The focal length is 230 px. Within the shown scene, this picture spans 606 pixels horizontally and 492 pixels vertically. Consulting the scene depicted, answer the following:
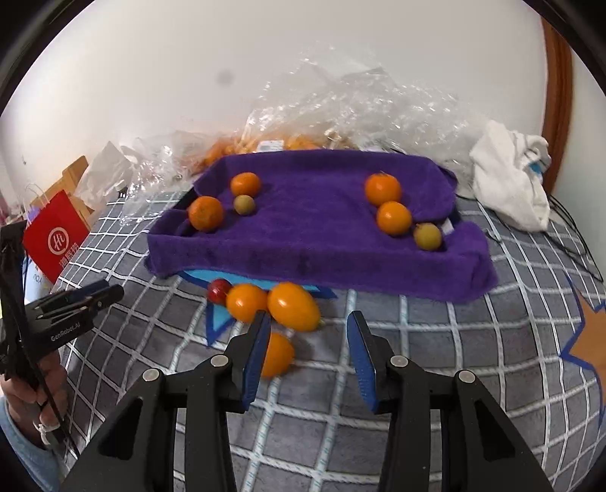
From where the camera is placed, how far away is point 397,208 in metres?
0.209

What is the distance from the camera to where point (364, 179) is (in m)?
0.301

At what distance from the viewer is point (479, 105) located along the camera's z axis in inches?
12.17

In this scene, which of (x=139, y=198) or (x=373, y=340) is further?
(x=139, y=198)

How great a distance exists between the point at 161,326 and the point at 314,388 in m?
0.144

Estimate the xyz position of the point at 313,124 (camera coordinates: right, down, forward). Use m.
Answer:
(0.010, -0.250, 0.386)

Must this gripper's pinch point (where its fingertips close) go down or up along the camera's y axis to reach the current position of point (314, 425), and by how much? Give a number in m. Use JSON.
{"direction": "down", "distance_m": 0.067}

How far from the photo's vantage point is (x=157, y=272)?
0.702 ft

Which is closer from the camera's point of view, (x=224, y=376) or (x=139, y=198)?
(x=224, y=376)

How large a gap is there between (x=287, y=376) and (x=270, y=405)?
2.4 cm

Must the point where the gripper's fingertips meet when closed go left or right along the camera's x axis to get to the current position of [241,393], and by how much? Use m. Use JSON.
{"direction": "left", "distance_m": 0.022}

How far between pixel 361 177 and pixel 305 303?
0.219 meters

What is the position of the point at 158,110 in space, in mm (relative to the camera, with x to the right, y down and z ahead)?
(-396, -391, 431)

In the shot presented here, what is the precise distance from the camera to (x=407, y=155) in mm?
287

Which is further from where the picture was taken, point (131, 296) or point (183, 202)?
point (183, 202)

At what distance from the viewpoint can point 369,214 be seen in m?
0.244

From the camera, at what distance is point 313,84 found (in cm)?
35.0

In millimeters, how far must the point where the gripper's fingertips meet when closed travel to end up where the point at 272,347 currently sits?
32

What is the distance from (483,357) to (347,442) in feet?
0.384

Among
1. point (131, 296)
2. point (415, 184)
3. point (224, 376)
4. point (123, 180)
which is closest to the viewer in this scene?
point (224, 376)

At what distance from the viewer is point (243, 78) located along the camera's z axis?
1.222 ft

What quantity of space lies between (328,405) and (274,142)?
399mm

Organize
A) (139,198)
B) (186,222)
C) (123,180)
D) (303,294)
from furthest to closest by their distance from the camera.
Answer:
(123,180) > (139,198) > (186,222) > (303,294)

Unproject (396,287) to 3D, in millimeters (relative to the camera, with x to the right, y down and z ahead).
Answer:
(70, 23, 176)

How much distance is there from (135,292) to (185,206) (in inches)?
5.02

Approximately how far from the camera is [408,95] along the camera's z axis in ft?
1.001

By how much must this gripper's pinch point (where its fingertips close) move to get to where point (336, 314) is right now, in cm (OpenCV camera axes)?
(2.1, 0.7, 4.7)
